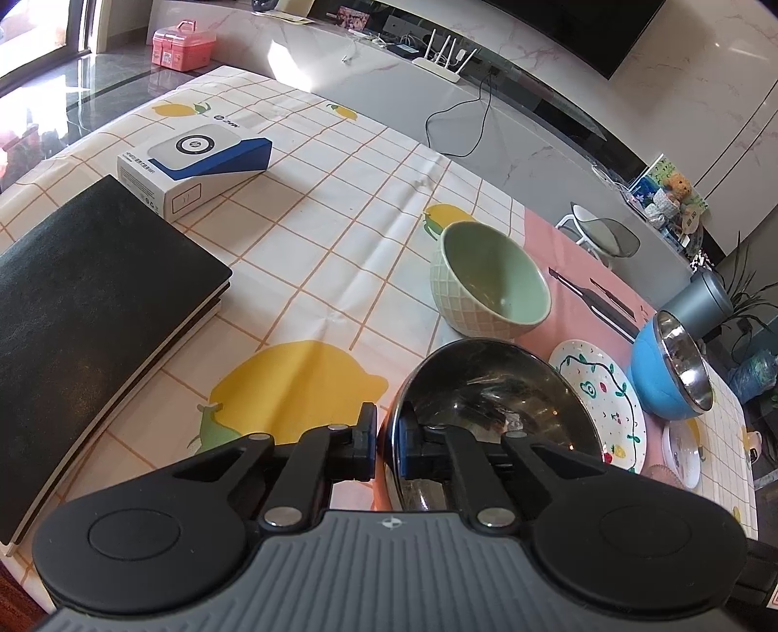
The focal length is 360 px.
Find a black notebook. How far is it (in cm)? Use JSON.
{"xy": [101, 288], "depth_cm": 15.1}
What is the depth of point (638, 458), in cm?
26.2
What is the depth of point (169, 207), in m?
0.211
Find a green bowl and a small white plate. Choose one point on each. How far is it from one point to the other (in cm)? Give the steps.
Green bowl: pixel (490, 288), depth ≈ 29.4 cm
Small white plate: pixel (590, 372), depth ≈ 30.7 cm
Gap across the image ≈ 13.0 cm
Depth gap = 30.7 − 29.4 = 1.3 cm
Straight-line distance = √(gap across the image² + depth gap²) = √(13.0² + 1.3²) = 13.1 cm
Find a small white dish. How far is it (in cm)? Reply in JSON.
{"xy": [679, 444], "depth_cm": 31.7}
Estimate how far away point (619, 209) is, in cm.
125.7
